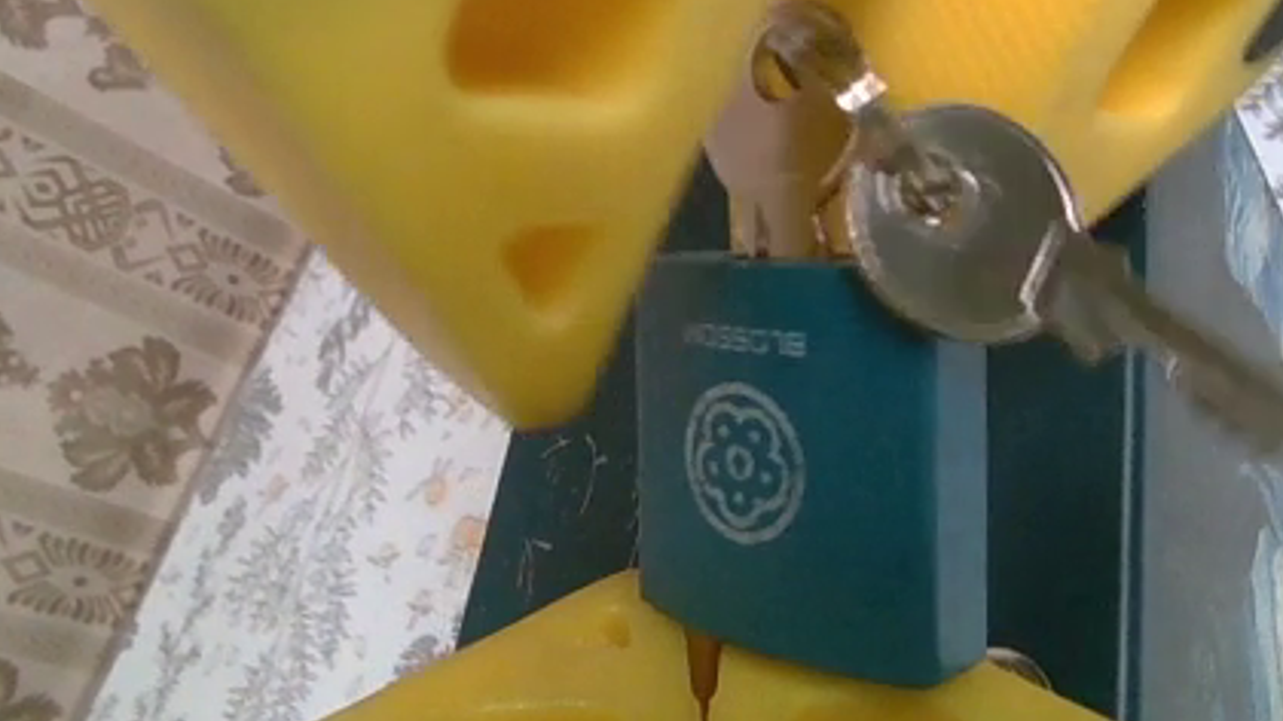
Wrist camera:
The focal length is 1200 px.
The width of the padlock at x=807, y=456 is 2.4 centimetres.
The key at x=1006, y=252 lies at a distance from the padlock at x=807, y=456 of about 1.8 centimetres.
